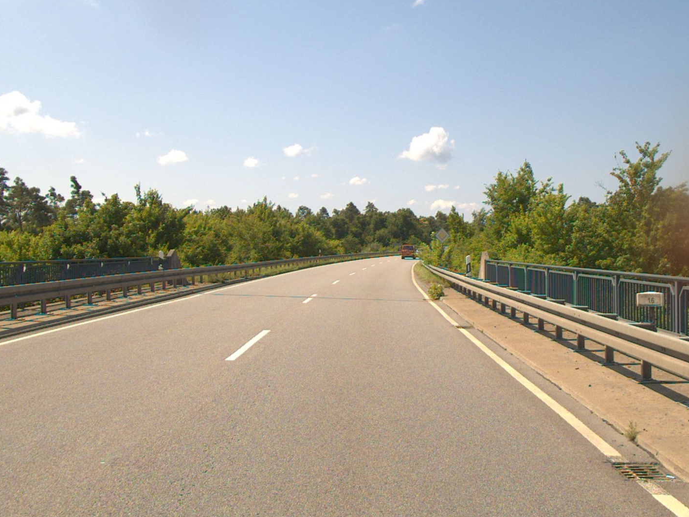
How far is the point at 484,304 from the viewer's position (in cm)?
2103

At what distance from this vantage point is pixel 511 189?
148 feet

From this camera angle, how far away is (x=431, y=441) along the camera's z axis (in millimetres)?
6437

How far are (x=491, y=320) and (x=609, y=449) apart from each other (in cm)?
1039

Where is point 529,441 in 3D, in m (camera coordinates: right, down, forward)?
(1.50, 1.41, 6.33)

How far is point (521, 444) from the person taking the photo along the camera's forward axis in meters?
6.38

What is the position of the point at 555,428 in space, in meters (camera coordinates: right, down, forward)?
(1.84, 1.41, 6.81)

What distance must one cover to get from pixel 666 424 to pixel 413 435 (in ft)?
7.10

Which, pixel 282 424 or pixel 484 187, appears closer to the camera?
pixel 282 424

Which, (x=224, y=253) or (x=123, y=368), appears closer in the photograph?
(x=123, y=368)

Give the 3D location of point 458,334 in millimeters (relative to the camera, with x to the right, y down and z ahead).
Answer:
(2108, 1340, 14499)

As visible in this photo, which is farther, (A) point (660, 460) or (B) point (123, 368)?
(B) point (123, 368)

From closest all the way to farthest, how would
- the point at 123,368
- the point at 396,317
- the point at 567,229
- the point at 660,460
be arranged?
the point at 660,460, the point at 123,368, the point at 396,317, the point at 567,229

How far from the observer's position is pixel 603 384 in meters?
8.55

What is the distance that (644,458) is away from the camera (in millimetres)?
5925

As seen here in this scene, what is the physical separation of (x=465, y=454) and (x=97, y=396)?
4075mm

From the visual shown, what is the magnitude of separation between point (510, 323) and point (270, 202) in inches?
2417

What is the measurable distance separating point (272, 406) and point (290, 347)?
15.4 feet

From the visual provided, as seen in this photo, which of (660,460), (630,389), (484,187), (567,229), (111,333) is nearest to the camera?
(660,460)

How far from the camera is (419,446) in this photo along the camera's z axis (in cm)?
611

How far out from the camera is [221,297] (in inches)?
990

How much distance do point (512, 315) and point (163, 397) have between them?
34.7ft

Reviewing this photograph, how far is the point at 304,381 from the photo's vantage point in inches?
363
